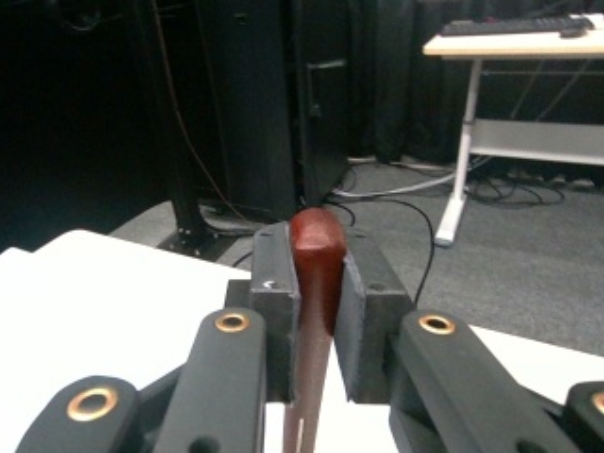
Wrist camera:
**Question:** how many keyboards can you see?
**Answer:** there's one keyboard.

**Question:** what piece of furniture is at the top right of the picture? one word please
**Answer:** desk

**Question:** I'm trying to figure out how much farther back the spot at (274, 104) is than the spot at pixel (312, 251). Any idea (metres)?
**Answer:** 1.34

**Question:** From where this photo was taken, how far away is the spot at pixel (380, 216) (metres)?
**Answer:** 1.90

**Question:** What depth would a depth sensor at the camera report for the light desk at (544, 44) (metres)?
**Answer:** 1.22

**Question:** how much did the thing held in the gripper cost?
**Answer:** i can't tell its price from a photo.

